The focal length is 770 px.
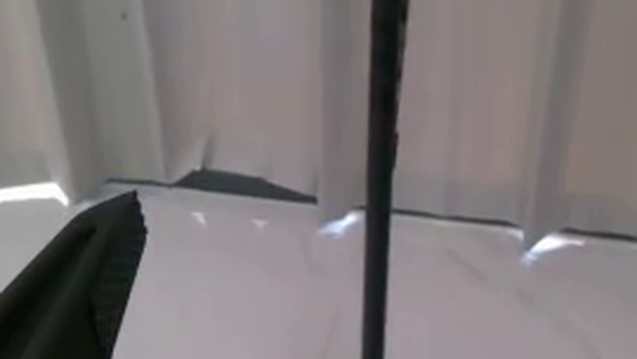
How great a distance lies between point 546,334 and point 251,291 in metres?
0.505

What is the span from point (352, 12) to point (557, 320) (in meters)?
0.633

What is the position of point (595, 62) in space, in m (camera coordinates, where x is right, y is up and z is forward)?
(0.485, 0.203, 1.318)

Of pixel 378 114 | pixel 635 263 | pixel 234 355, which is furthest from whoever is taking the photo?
pixel 635 263

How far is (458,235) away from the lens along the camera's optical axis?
4.807 feet

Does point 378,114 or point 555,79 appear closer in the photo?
point 378,114

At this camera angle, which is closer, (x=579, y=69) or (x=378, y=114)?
(x=378, y=114)

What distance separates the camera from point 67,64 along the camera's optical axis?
147.6 centimetres

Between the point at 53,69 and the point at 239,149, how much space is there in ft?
1.217

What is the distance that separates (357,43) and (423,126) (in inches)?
7.84

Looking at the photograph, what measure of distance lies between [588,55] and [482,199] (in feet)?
1.098

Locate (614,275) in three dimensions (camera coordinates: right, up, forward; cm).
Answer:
(55.0, -17.7, 137.4)

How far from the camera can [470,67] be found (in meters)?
1.357

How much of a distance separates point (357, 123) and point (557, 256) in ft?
1.486

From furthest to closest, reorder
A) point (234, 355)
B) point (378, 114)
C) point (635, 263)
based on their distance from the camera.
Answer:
point (635, 263), point (234, 355), point (378, 114)

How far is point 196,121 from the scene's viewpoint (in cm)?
155.1

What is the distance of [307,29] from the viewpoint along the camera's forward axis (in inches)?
53.20

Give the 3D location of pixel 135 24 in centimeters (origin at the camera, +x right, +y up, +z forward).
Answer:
(-32.7, 27.7, 143.8)

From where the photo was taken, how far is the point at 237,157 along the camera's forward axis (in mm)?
1568

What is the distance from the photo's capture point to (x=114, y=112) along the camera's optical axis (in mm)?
1535

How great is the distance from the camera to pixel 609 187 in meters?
1.416

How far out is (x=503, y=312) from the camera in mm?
1287
